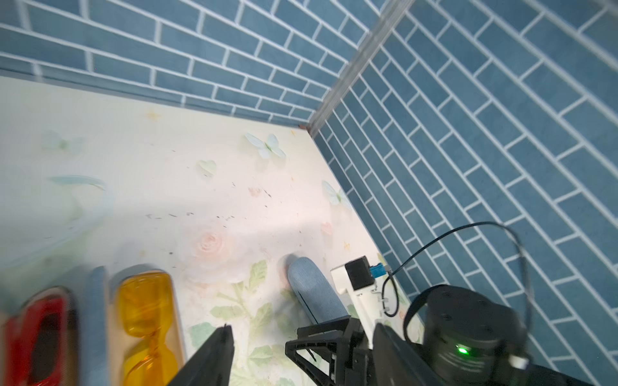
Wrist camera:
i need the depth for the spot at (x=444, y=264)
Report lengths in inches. 22.0
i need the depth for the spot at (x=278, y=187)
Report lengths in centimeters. 51.1
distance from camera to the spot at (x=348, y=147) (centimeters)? 70.6
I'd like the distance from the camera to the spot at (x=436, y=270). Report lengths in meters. 0.576
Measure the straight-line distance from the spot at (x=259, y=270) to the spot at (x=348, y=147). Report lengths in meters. 0.491
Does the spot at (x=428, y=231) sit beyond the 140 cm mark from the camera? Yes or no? no
